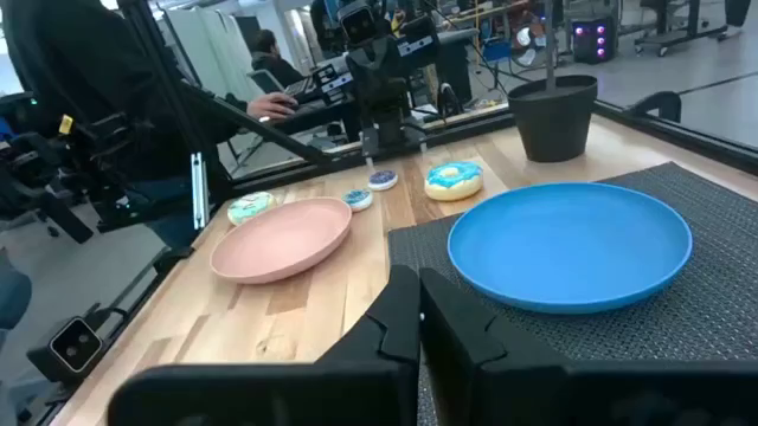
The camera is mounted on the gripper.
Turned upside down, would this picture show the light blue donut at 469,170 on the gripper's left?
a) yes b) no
a)
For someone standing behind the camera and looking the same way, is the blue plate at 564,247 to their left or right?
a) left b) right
b)
